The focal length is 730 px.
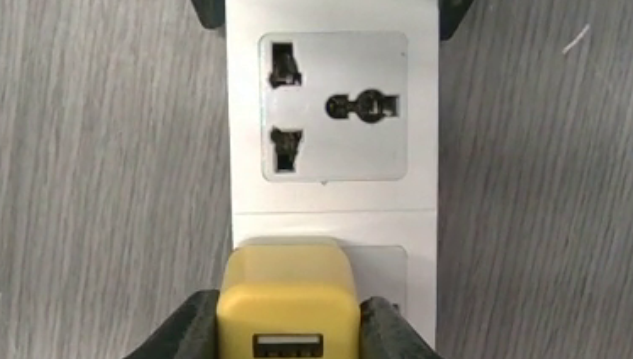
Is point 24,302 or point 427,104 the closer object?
point 427,104

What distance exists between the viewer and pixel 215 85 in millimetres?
199

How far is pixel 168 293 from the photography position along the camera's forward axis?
20.5cm

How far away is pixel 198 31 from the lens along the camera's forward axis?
198 mm

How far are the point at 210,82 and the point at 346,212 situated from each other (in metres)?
0.056

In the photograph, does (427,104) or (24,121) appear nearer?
(427,104)

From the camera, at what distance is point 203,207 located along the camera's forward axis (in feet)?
0.664

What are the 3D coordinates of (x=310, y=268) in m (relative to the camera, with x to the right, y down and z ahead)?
(-0.001, 0.017, 0.140)

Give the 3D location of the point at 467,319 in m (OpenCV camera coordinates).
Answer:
(0.043, 0.040, 0.206)

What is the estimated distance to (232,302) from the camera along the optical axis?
12.8 centimetres

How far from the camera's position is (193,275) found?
20.4cm

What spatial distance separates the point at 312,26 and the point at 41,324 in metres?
0.115

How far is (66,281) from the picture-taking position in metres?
0.204

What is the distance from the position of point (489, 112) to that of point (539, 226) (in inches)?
1.36

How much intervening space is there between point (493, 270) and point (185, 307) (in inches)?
4.06

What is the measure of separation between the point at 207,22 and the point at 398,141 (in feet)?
0.178

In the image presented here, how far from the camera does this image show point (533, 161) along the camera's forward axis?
202 mm

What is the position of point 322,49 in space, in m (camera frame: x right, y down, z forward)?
(0.001, -0.029, 0.168)

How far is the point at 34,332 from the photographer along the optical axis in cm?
20.6

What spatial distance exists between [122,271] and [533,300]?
11.6 centimetres

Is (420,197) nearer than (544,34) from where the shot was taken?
Yes
